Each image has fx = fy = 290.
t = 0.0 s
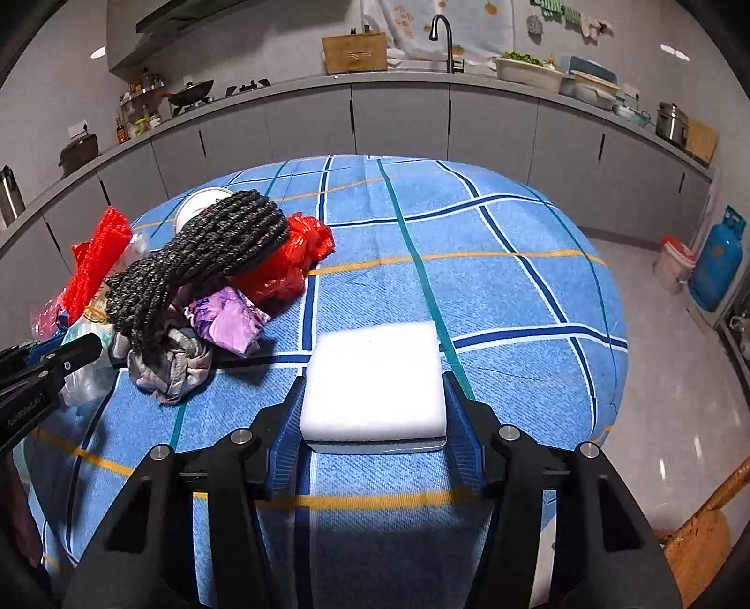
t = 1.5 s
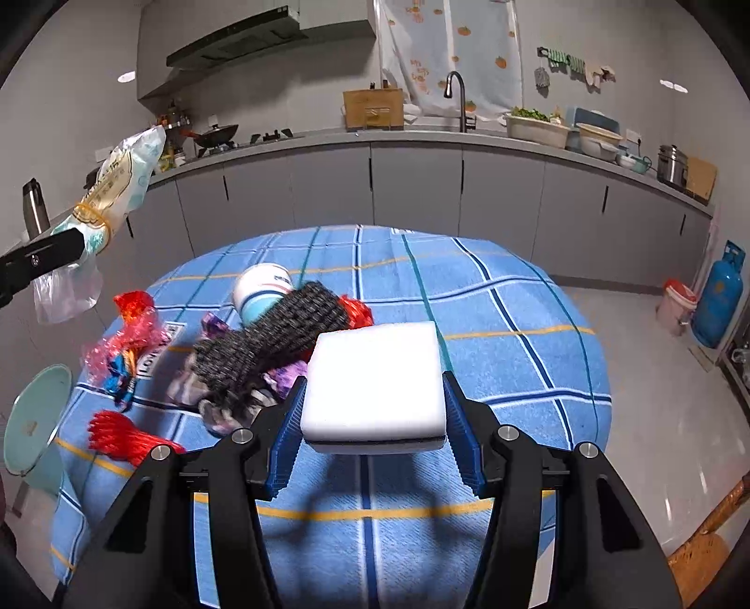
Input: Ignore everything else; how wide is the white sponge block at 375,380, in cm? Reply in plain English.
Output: The true width of the white sponge block at 375,380 is 5.4 cm.
